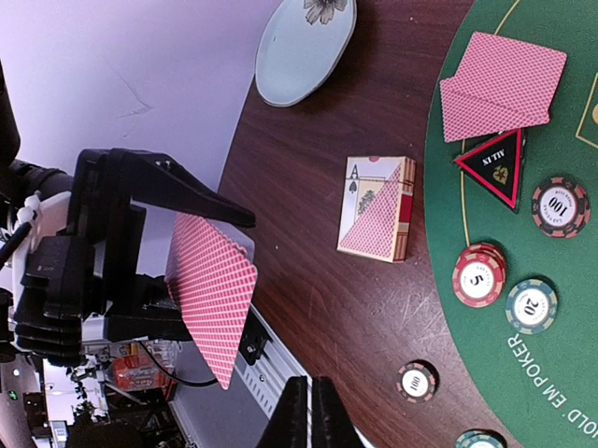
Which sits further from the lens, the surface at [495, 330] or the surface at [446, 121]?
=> surface at [446, 121]
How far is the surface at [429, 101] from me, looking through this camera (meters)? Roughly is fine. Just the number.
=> 0.26
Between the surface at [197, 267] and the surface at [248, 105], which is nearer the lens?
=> surface at [197, 267]
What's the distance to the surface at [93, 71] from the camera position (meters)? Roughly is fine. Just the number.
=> 0.38
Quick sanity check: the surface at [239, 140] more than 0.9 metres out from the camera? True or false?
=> false
